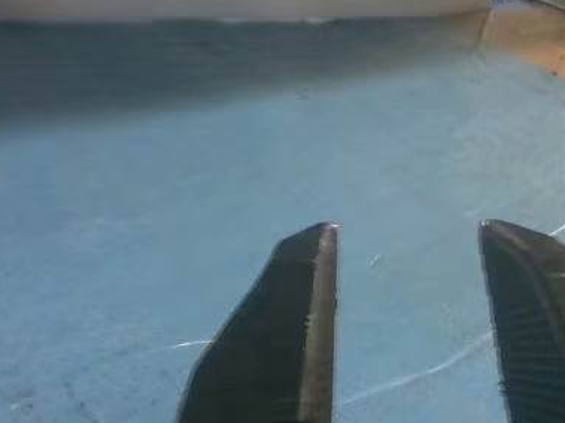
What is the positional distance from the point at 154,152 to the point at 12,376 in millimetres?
164

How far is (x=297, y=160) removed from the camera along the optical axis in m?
0.36

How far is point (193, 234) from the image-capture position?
28.0cm

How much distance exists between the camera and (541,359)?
0.07m

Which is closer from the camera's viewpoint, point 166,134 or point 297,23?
point 166,134

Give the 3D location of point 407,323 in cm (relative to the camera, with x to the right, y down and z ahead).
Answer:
(5.3, 4.8, 24.5)

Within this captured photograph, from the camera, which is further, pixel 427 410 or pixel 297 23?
pixel 297 23

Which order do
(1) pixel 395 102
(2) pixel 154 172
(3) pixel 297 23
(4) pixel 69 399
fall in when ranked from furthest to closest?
(3) pixel 297 23, (1) pixel 395 102, (2) pixel 154 172, (4) pixel 69 399

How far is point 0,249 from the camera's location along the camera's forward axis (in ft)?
0.84

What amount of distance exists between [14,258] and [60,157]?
0.09 m

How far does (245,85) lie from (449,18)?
43.5 centimetres

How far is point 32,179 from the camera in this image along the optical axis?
0.990 ft

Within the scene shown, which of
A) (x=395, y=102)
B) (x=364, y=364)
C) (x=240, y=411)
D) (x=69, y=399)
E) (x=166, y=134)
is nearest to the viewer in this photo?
(x=240, y=411)

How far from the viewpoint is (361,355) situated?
227 mm

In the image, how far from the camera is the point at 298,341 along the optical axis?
0.222 feet

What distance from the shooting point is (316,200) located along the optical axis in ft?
1.05

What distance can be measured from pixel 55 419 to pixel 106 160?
0.542 feet

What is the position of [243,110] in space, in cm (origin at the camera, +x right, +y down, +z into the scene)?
(-2.5, -6.9, 40.8)

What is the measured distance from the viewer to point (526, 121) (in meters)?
0.47

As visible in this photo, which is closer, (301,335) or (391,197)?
(301,335)

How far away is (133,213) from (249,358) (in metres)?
0.23

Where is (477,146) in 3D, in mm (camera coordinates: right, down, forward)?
(142, -47, 413)

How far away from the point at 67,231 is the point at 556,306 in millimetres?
239
